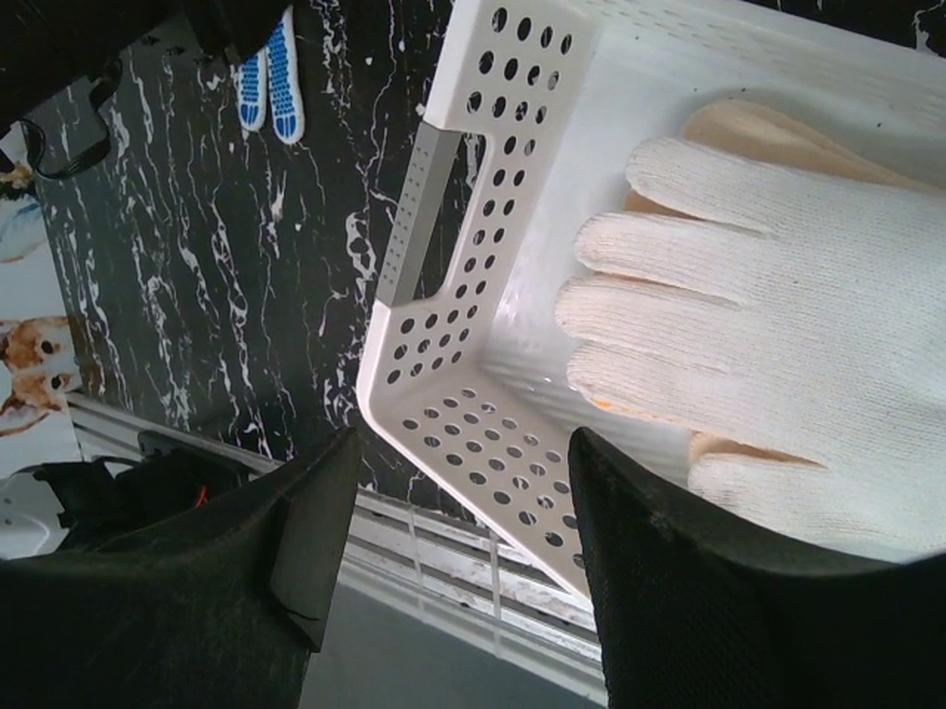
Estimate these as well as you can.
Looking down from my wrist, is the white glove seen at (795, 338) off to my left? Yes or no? No
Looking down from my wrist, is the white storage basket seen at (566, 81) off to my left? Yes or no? No
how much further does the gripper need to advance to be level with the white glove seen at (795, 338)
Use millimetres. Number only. 64
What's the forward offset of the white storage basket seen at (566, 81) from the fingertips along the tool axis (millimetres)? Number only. 178
